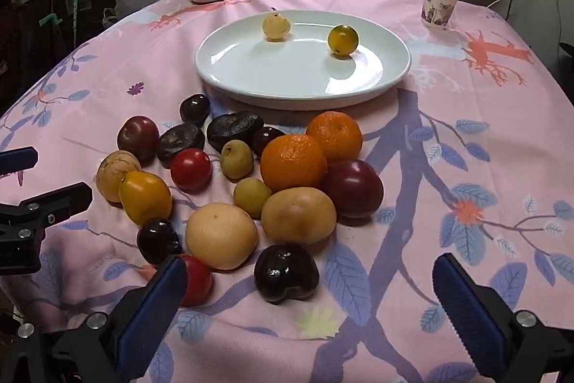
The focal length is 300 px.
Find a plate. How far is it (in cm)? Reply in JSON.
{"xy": [295, 72], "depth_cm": 32.9}
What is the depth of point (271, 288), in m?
0.151
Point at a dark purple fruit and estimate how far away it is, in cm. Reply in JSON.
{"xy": [285, 270], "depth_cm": 15.3}
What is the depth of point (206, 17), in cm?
48.8
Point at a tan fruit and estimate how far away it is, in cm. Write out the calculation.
Position in the image: (301, 214)
Edges: (261, 215), (336, 215)
Span in pixels = 336 - 261 = 75 px
True span ≈ 4.4 cm
Depth = focal length · true span / span in pixels = 300 · 4.4 / 75 = 17.6 cm
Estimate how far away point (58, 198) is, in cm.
12.1
